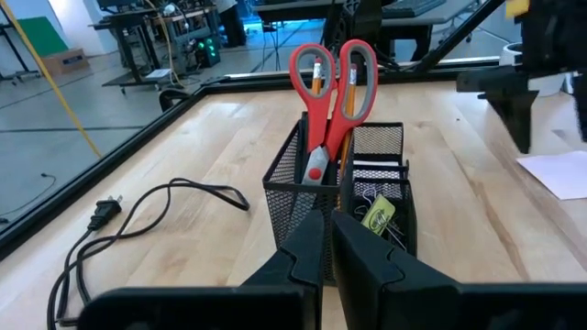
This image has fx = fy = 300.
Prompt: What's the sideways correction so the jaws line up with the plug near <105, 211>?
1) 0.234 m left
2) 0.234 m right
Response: 1

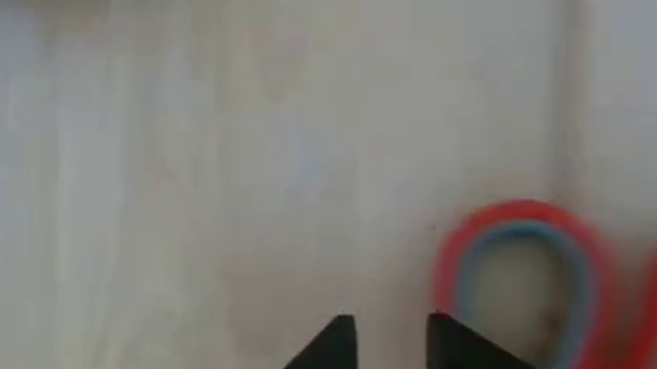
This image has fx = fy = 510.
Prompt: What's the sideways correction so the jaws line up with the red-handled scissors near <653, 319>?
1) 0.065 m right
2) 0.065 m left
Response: 1

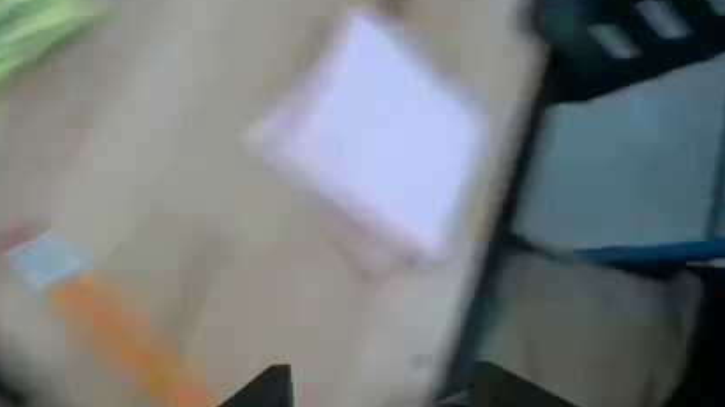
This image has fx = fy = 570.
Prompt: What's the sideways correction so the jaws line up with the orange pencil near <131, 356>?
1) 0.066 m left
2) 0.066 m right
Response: 1

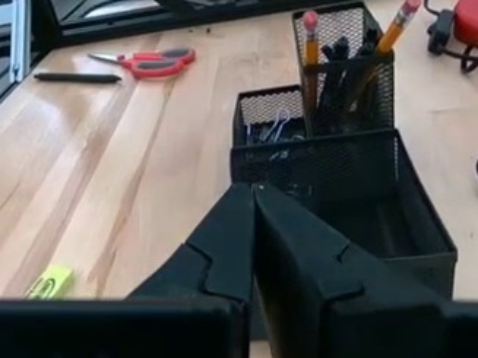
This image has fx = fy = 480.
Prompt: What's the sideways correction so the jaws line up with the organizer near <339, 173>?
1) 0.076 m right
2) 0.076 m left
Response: 1

